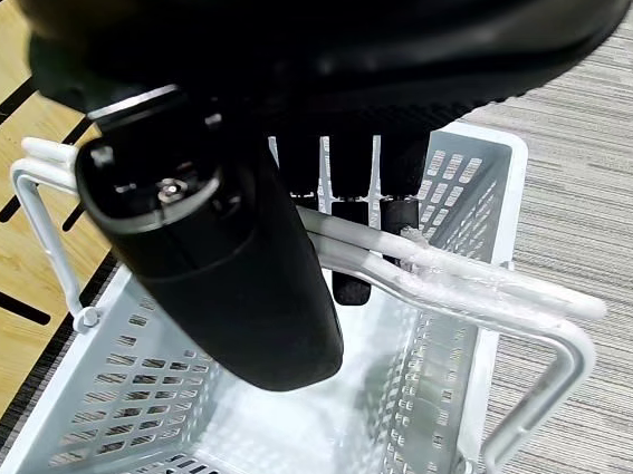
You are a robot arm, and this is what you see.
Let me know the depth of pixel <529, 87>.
60 mm from the camera.
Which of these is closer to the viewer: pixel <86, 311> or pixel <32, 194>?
Pixel <32, 194> is closer.
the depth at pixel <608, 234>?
Approximately 691 mm.
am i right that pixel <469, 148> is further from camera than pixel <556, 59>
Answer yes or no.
Yes
